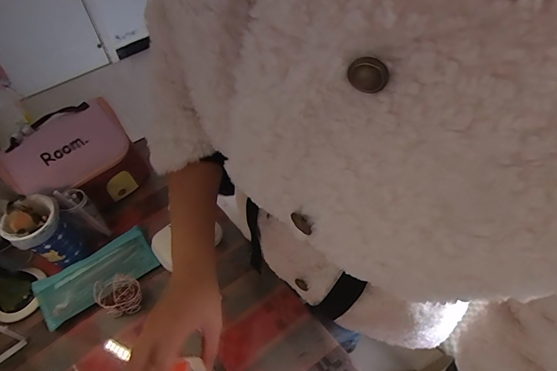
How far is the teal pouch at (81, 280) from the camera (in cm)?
61.2
